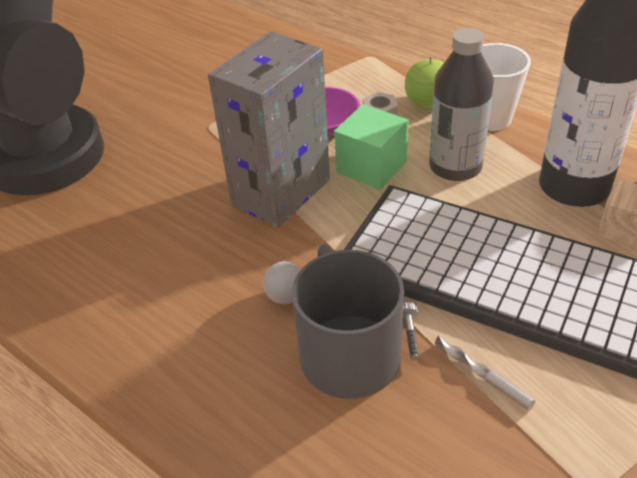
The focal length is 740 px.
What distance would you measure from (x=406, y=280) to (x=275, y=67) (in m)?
0.23

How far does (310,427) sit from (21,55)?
1.507 feet

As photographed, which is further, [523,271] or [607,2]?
[523,271]

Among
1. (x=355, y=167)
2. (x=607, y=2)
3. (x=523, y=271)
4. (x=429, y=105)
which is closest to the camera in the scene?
(x=607, y=2)

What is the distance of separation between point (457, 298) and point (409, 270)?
0.174 feet

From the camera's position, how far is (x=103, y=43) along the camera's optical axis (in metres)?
1.07

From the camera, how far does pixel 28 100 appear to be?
2.501 ft

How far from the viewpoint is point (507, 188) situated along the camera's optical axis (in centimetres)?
80.3

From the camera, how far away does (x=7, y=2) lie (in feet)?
2.41

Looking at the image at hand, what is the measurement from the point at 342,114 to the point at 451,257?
276 millimetres

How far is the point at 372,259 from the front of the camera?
0.62 m

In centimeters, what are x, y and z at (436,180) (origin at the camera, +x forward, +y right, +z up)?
(81.8, 13.0, 6.4)

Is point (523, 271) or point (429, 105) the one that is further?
point (429, 105)

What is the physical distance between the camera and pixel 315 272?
629 mm

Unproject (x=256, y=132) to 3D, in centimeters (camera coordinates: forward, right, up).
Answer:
(70.0, -5.8, 10.0)

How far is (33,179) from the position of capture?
81.9cm

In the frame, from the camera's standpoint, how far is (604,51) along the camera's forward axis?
65.2 cm

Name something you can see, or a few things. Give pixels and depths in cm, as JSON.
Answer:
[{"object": "mug", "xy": [348, 305], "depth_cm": 67.4}, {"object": "block", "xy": [628, 213], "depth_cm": 71.0}, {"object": "bottle", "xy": [461, 109], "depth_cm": 75.0}]
